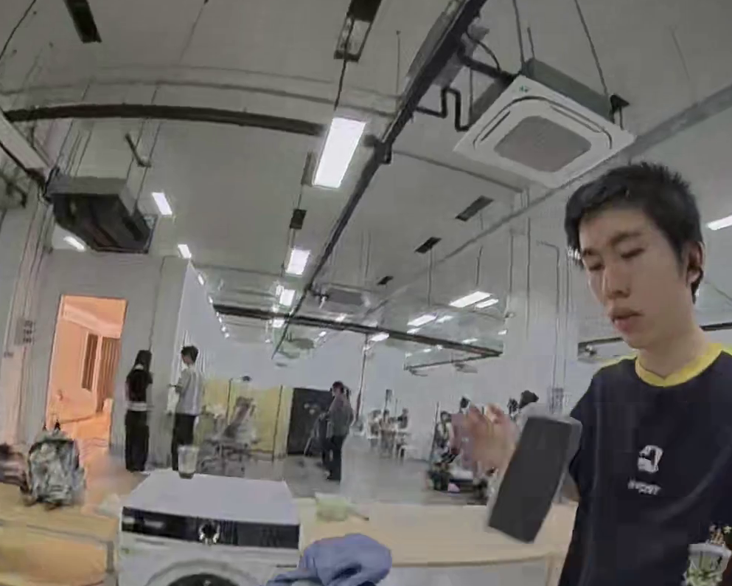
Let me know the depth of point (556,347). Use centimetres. About 625.1 cm
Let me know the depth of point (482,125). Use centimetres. About 293.9 cm
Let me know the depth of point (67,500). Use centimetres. About 110.2 cm
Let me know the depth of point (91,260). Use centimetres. About 557.6 cm
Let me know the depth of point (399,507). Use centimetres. About 187.2 cm
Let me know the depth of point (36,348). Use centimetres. About 495.4 cm
